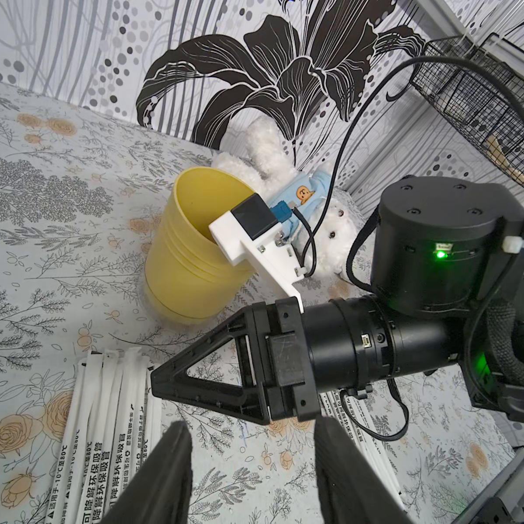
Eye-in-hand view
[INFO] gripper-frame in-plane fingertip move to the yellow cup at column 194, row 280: 0.054m to the left, 0.054m down.
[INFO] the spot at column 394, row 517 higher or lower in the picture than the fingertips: Lower.
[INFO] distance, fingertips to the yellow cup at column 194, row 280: 0.199m.
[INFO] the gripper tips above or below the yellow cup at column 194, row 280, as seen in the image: Below.
